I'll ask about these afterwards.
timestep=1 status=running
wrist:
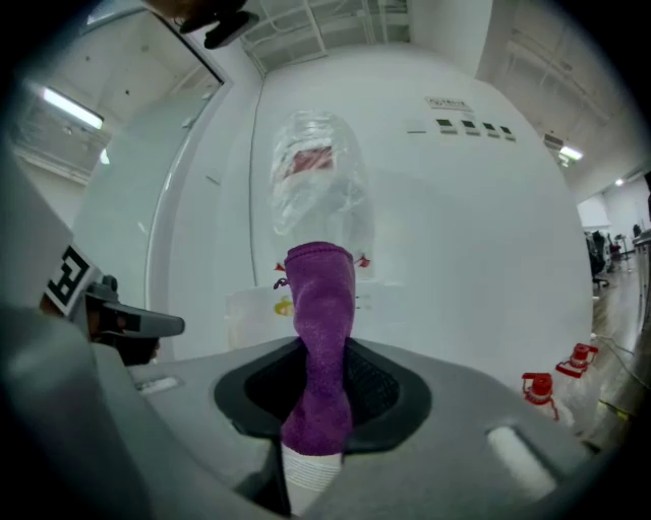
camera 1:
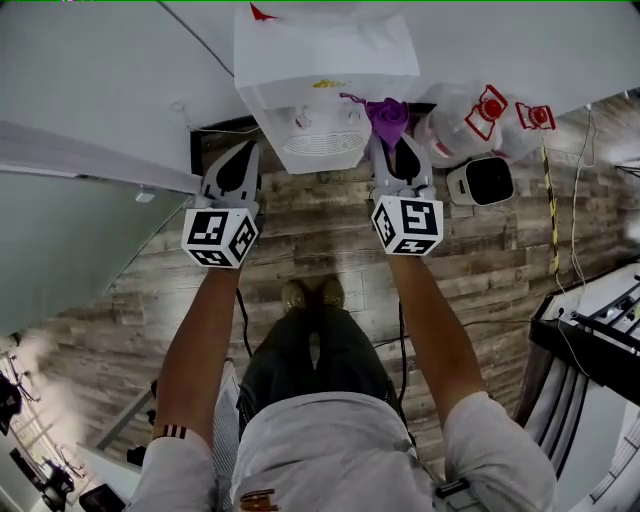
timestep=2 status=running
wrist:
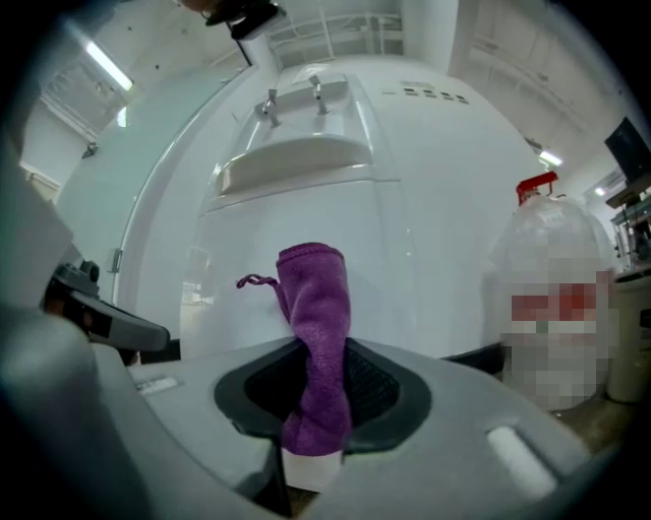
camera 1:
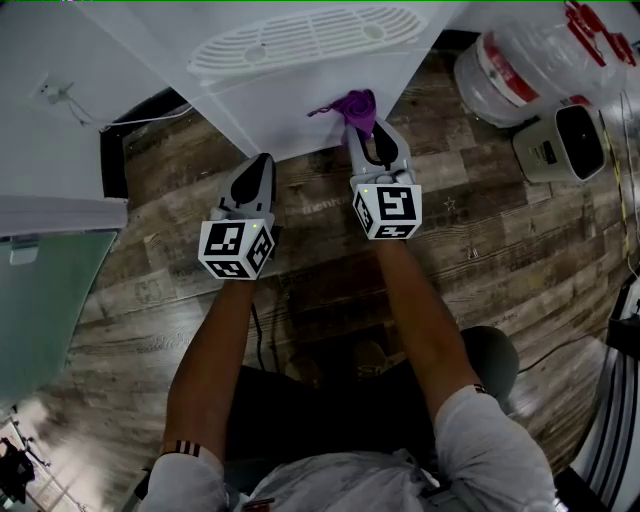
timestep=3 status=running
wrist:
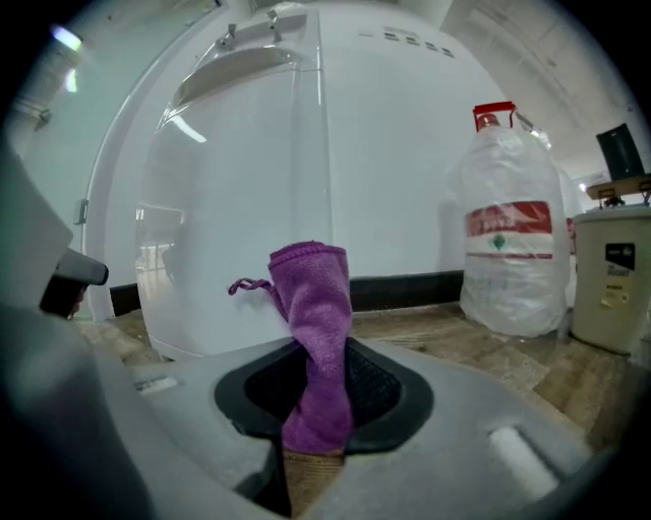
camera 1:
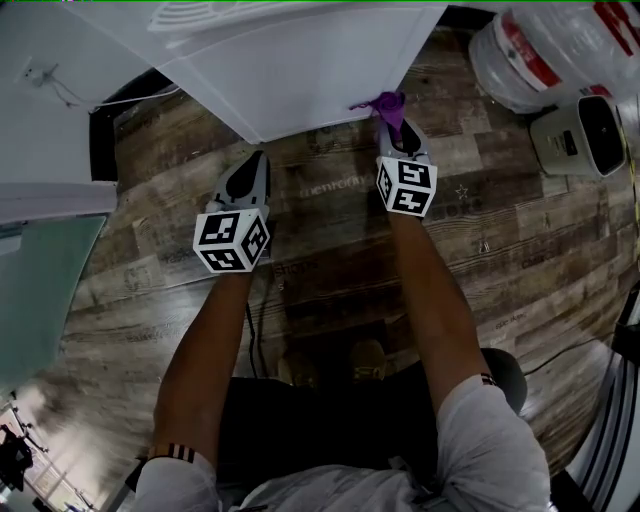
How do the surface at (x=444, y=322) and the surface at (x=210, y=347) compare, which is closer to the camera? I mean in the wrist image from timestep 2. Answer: The surface at (x=444, y=322).
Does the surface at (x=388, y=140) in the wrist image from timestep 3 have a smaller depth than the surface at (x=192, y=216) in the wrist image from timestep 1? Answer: Yes.
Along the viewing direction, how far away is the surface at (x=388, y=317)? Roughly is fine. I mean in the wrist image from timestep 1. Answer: 0.17 m.
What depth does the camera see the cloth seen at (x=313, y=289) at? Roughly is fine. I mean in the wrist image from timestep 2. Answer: 0.10 m.
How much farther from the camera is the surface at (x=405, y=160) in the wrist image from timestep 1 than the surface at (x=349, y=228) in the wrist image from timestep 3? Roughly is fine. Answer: 0.09 m.
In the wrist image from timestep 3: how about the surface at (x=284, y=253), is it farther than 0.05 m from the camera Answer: Yes.
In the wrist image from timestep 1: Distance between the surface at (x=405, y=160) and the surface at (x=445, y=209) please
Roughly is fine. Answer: 0.24 m.
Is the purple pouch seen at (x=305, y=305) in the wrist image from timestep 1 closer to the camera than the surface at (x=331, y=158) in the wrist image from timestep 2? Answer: Yes.
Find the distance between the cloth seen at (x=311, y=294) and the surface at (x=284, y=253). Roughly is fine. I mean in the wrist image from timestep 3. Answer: 0.04 m.
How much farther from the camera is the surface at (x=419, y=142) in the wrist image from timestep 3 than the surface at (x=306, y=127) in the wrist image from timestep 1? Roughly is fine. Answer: 0.05 m.
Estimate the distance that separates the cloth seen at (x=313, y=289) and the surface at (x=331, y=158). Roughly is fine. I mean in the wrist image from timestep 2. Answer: 0.15 m.
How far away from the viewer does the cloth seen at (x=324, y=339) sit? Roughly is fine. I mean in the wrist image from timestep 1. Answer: 0.09 m.
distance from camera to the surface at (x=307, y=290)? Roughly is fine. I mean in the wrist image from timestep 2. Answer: 0.10 m.
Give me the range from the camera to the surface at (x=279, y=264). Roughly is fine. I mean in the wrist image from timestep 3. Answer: 0.11 m.
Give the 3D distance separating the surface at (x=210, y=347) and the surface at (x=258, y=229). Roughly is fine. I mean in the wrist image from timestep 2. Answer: 0.15 m.
